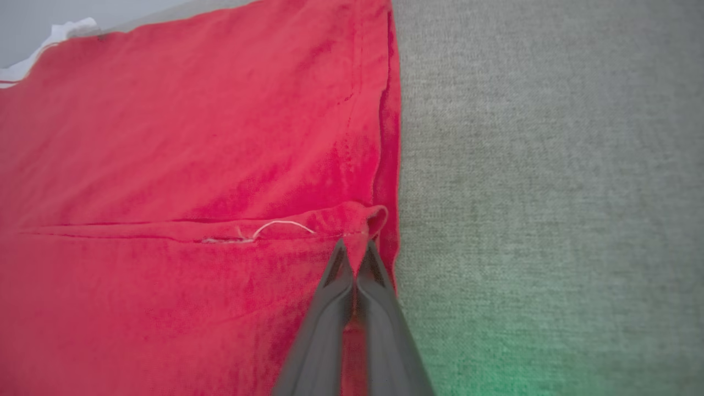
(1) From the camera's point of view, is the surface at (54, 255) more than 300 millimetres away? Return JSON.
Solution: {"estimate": false}
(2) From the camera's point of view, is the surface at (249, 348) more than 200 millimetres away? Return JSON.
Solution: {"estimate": false}
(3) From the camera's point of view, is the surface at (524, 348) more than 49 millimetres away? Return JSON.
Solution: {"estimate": true}
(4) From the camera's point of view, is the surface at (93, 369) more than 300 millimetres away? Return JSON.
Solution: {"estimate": false}
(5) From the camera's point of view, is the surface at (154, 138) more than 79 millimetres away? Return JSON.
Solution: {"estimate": true}
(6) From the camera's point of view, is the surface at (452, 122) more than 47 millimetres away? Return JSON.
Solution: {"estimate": true}
